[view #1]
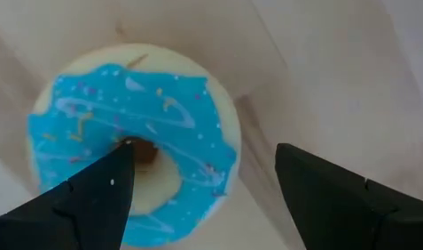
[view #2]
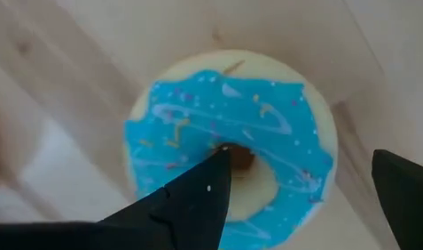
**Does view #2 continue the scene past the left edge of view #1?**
yes

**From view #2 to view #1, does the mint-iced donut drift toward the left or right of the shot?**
left

